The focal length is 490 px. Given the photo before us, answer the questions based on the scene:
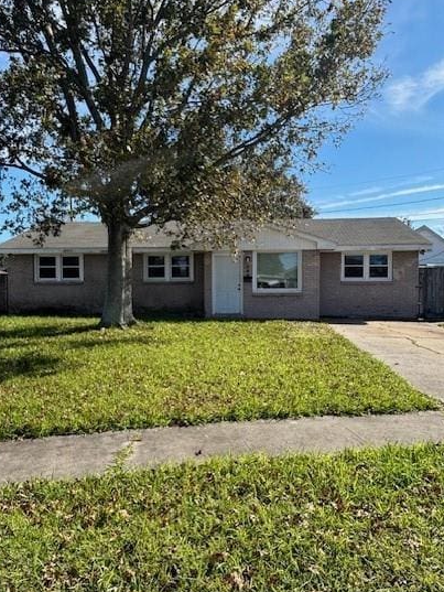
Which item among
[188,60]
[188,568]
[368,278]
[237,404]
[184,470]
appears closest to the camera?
[188,568]

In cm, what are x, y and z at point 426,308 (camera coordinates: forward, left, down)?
(1859, -769, 46)

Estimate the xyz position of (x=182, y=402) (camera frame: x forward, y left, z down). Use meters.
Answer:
(6.53, 0.53, 1.42)

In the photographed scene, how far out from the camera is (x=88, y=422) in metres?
5.77

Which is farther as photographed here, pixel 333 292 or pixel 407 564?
pixel 333 292

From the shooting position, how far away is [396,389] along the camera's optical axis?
283 inches

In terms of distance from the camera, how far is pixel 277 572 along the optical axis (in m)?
2.95

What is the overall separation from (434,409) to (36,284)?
16782 mm

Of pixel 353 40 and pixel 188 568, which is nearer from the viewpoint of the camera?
pixel 188 568

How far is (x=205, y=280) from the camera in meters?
17.8

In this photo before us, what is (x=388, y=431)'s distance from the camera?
5.55 meters

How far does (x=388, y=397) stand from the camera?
6.75m

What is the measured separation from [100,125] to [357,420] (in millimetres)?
8837

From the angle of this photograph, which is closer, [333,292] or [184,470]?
[184,470]

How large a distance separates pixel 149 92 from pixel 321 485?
8.88 m

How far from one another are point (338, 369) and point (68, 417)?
4.71 meters

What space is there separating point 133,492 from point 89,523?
526mm

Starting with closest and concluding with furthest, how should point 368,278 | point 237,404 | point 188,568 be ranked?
point 188,568, point 237,404, point 368,278

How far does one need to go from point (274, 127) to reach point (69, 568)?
35.7 feet

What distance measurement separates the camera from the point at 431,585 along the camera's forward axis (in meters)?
2.83

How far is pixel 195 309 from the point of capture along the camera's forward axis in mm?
19359

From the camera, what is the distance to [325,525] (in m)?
3.48

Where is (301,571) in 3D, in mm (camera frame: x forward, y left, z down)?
(2968, -482, 1672)
